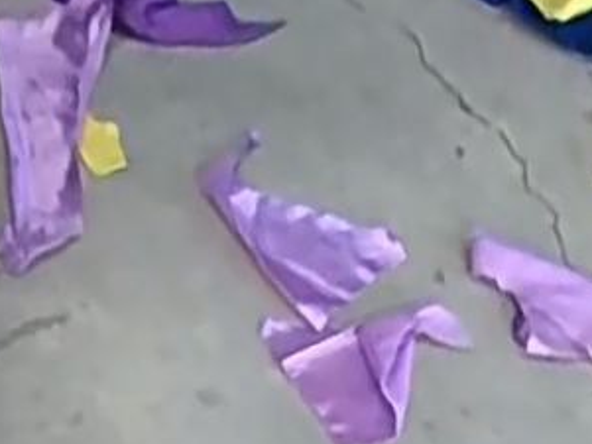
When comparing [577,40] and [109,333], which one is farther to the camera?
[577,40]

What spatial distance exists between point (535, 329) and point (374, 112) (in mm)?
250

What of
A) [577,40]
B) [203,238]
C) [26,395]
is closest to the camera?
[26,395]

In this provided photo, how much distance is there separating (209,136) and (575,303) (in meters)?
0.36

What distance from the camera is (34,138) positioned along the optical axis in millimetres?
1290

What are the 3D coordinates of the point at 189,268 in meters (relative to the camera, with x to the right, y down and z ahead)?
(-0.091, 0.040, 1.211)

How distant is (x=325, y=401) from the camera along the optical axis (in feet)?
3.64

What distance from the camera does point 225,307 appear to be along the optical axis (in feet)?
3.88

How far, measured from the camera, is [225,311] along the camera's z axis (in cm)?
118.2

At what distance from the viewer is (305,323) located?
115.8 centimetres

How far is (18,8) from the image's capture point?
4.708 ft

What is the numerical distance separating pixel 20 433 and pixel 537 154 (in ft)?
1.80

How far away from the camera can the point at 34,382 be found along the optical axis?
111.1 centimetres

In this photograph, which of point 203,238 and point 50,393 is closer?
point 50,393

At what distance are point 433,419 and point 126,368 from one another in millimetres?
247

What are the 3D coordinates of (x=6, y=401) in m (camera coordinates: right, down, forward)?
(-0.226, 0.140, 1.102)

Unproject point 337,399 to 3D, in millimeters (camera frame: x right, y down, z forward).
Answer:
(32, 139, 1111)

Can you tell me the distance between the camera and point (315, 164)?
1262 millimetres

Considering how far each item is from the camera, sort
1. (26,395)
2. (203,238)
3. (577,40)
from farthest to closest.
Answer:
1. (577,40)
2. (203,238)
3. (26,395)

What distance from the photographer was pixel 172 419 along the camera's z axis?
1.11m

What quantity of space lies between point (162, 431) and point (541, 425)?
297mm

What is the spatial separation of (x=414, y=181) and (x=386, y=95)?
3.26 inches
